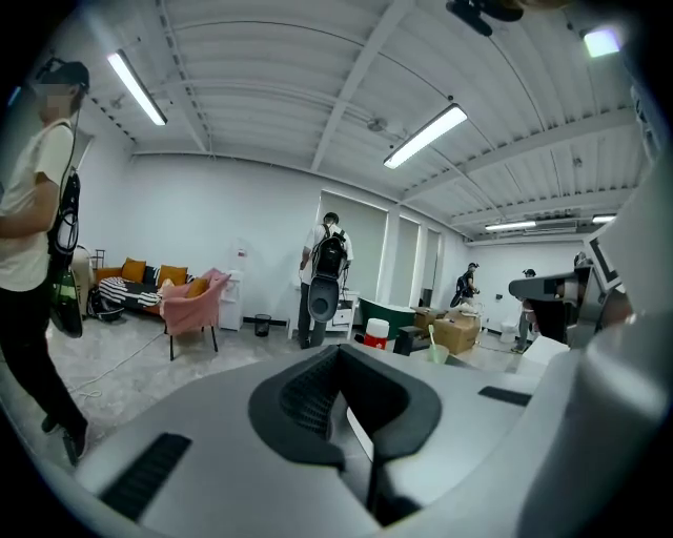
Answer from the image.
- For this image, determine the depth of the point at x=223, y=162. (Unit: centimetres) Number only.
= 210.4
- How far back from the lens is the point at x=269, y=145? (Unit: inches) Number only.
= 81.7
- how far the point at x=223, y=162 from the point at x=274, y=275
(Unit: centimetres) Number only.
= 223.1
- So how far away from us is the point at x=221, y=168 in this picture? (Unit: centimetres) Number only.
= 210.3
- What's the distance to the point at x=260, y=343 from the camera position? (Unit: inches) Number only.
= 72.3
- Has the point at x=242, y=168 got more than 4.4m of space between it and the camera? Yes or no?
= No.
